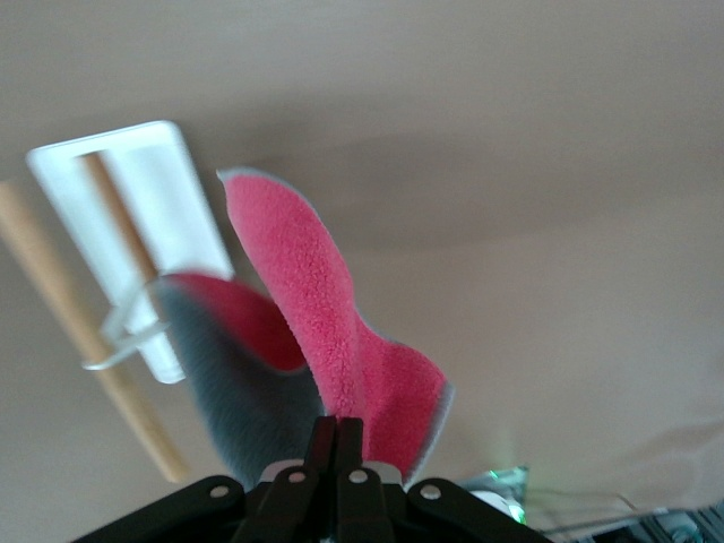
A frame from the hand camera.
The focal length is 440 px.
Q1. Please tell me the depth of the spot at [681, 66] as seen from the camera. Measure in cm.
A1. approximately 41.1 centimetres

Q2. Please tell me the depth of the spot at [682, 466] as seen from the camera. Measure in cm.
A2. approximately 76.5 centimetres

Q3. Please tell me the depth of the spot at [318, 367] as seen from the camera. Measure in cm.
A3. approximately 15.9 centimetres

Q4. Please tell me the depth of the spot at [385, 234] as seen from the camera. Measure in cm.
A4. approximately 42.7 centimetres

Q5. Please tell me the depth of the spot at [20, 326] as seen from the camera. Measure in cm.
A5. approximately 38.9 centimetres

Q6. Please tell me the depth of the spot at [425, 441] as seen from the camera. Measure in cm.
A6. approximately 16.6 centimetres

